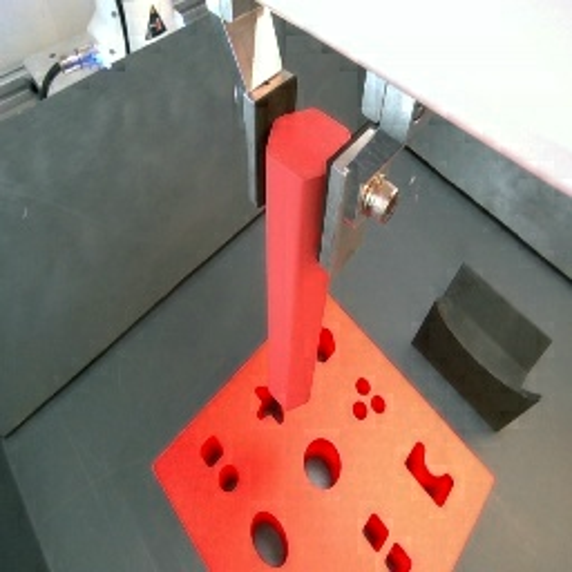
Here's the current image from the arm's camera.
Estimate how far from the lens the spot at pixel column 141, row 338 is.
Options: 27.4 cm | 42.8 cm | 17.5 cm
42.8 cm
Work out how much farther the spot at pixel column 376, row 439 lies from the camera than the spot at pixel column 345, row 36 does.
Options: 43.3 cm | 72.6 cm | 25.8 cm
25.8 cm
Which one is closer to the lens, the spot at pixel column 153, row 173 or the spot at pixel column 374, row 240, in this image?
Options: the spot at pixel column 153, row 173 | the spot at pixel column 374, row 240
the spot at pixel column 153, row 173
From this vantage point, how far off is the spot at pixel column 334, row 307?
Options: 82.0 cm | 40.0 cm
40.0 cm
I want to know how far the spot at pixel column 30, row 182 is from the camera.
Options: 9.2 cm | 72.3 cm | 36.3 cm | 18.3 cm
36.3 cm
